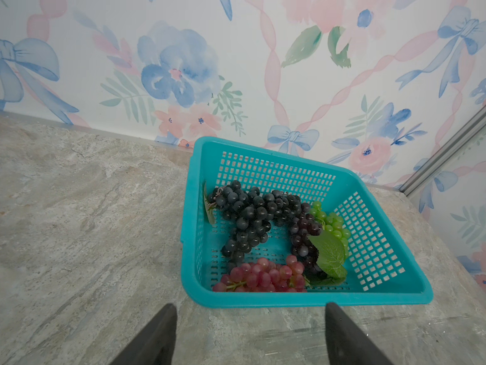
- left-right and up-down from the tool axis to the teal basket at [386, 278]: 22.7 centimetres right, 19.3 centimetres down
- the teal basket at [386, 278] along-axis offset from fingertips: 19.1 centimetres
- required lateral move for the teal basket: Right
